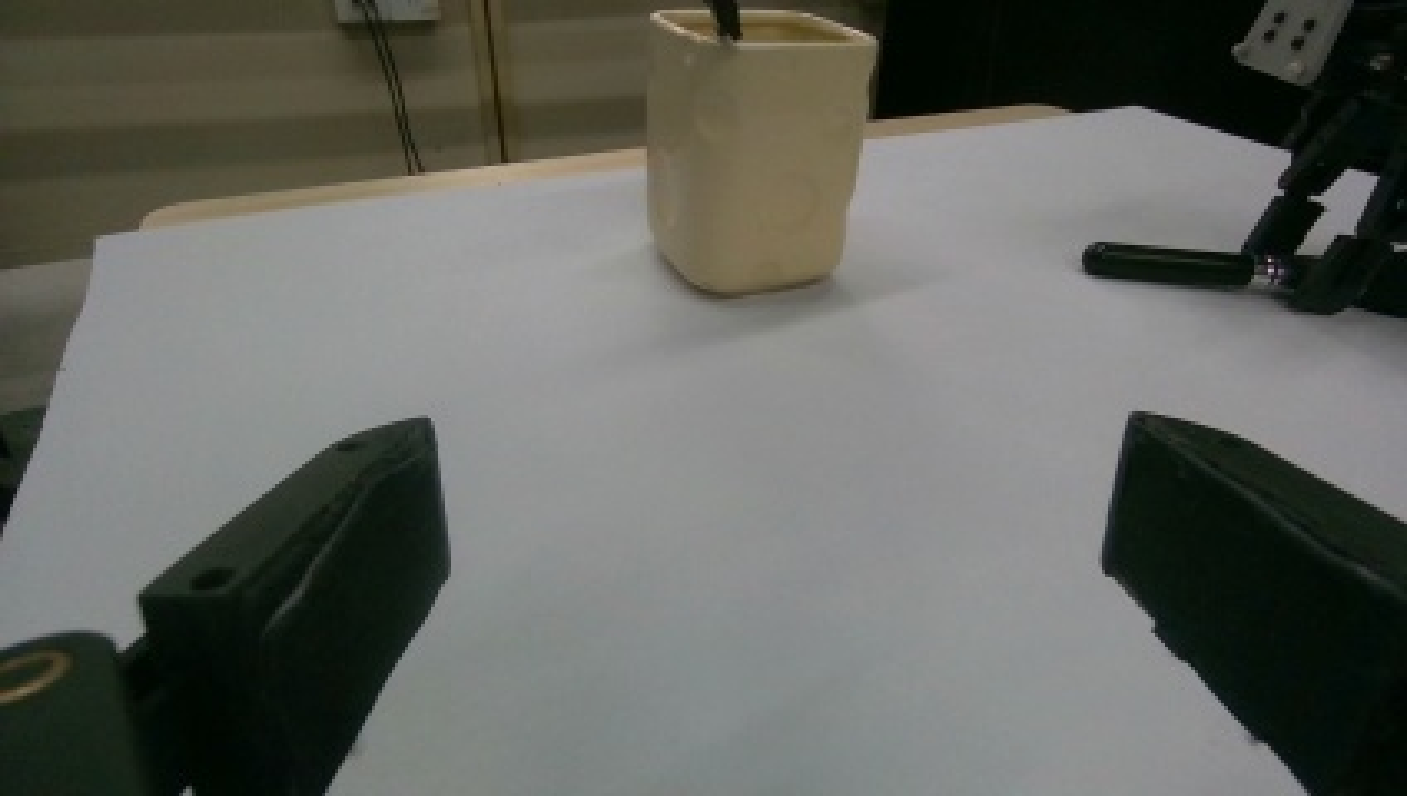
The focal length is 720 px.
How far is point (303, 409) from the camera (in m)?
0.257
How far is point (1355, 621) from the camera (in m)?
0.061
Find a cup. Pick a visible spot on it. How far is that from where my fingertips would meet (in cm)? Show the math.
Where the fingertips would meet: at (765, 445), depth: about 11.4 cm
Cup: at (754, 101), depth: about 27.7 cm
Forward = object depth - fingertip depth = 27.7 - 11.4 = 16.3 cm
Right of the fingertips: about 1.0 cm
Down from the fingertips: about -12.2 cm
Distance = sqrt(forward^2 + right^2 + down^2) = sqrt(16.3^2 + 1.0^2 + (-12.2)^2) = 20.4 cm
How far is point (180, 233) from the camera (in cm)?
36.7
